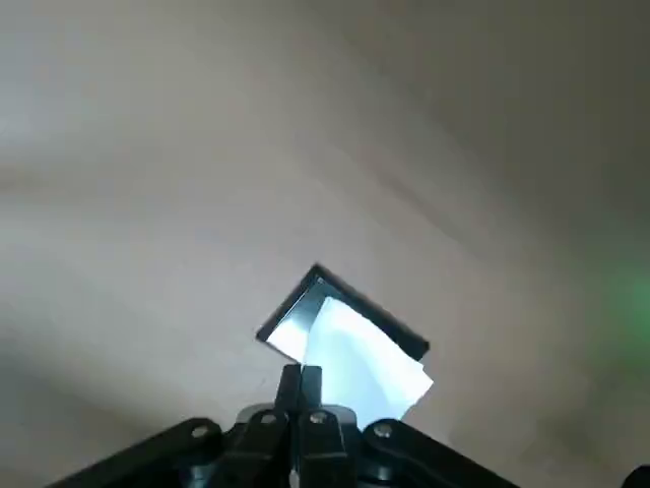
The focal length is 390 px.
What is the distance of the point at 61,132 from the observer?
0.436m

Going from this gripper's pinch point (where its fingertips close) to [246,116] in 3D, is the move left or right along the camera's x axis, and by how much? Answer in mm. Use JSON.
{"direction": "left", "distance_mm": 82}

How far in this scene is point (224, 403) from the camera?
1.877 ft

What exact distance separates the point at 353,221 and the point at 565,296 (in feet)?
1.078

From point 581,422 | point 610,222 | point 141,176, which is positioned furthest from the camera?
point 581,422

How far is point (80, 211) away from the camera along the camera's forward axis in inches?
18.34

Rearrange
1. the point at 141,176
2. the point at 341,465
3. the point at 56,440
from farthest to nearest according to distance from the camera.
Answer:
1. the point at 56,440
2. the point at 141,176
3. the point at 341,465

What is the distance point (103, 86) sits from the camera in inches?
16.68

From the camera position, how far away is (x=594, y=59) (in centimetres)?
45.3

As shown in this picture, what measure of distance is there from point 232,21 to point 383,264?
13.08 inches

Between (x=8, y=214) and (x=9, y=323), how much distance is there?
150 millimetres

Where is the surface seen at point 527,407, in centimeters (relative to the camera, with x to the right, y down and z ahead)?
(31.9, 25.6, 61.8)

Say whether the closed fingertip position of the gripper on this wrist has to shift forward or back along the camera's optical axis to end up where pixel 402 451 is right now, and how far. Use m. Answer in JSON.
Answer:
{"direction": "back", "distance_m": 0.062}

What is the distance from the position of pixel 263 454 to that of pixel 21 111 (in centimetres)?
50.2

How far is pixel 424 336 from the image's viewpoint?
1.838 feet

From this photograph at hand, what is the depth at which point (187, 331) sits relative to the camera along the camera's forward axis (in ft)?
1.737

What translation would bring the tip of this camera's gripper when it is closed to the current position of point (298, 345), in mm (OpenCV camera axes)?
(-30, 80, 379)

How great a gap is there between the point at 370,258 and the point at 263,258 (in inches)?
5.43

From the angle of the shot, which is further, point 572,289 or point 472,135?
point 572,289

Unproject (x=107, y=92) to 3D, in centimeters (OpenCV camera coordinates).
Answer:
(-23.9, -16.8, 42.5)

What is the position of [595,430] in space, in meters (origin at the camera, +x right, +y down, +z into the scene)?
(0.446, 0.306, 0.646)

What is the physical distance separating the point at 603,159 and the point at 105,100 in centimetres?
60.0

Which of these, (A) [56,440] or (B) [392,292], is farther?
(A) [56,440]

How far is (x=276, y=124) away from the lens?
45.0cm

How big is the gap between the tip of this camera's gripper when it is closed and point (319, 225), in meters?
0.348

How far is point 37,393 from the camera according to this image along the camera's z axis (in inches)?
21.37
